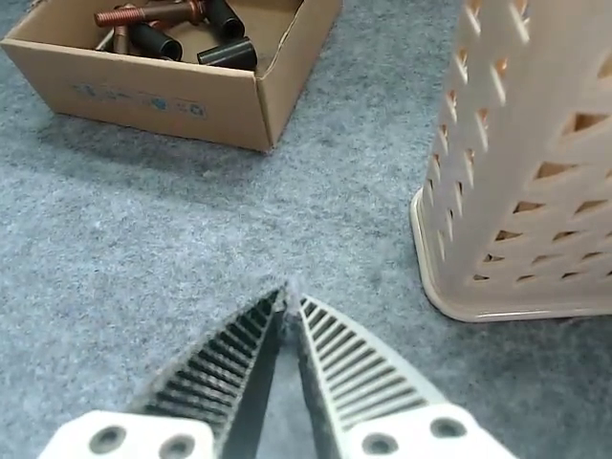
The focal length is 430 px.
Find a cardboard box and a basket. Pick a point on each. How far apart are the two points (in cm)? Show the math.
Cardboard box: at (173, 96), depth ~ 22.3 cm
Basket: at (516, 172), depth ~ 10.8 cm
Offset in the image plane ~ 13.2 cm
Depth offset = 22.3 - 10.8 = 11.5 cm
Distance = sqrt(offset in the image plane**2 + depth offset**2) = sqrt(13.2**2 + 11.5**2) = 17.5 cm
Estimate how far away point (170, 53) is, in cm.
28.1
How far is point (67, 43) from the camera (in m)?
0.265
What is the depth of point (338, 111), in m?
0.255
